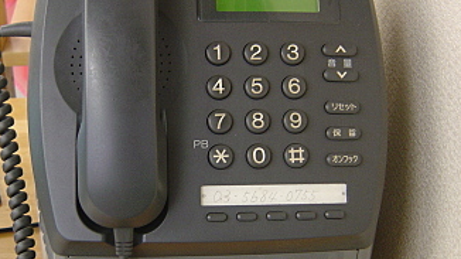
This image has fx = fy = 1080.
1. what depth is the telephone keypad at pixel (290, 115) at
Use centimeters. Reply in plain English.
Looking through the camera, the telephone keypad at pixel (290, 115) is about 64.0cm away.
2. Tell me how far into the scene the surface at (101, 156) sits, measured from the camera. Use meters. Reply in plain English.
The surface at (101, 156) appears at a camera distance of 0.608m.
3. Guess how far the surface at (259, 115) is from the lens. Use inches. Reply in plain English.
The z-distance from the camera to the surface at (259, 115) is 25.1in.
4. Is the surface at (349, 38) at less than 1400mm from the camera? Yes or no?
Yes.
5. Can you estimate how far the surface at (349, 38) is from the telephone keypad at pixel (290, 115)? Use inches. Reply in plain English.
As the crow flies, the telephone keypad at pixel (290, 115) to the surface at (349, 38) is 2.4in.
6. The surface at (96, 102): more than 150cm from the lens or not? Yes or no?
No.
